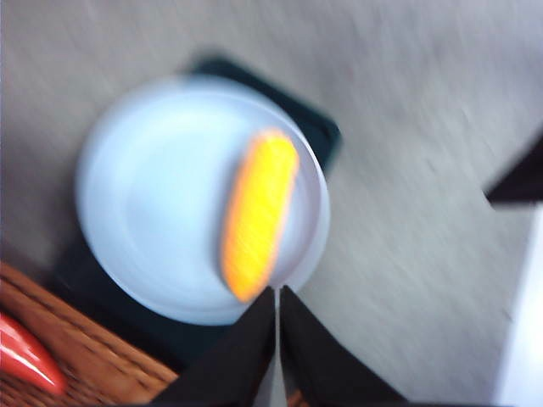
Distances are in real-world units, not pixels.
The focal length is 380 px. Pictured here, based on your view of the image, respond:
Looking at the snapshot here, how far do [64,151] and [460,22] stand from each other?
1.582 feet

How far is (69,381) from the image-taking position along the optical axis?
0.950 feet

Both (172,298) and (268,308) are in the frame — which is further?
(172,298)

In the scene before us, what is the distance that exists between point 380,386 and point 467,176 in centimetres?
40.7

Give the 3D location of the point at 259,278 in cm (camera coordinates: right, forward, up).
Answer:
(-1.5, 31.9, -6.2)

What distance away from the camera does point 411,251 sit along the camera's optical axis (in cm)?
38.5

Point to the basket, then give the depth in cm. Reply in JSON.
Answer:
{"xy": [86, 360], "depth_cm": 27.8}

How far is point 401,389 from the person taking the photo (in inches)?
13.48

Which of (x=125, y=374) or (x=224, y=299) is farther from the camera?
(x=224, y=299)

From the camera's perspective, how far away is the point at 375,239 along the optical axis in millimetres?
381

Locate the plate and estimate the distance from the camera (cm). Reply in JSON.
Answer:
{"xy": [145, 195], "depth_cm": 34.7}

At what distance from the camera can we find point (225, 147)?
0.376 m

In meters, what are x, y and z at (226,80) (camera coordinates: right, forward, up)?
(-0.053, 0.399, 0.128)

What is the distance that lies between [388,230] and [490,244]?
0.375ft

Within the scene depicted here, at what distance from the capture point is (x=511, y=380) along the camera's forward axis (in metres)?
0.363

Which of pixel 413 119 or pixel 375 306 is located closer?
pixel 375 306

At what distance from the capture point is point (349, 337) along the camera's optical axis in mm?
347

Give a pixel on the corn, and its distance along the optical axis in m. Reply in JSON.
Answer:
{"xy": [259, 213], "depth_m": 0.316}

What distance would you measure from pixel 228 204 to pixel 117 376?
0.536ft

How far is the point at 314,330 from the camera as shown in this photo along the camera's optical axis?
9.1 cm
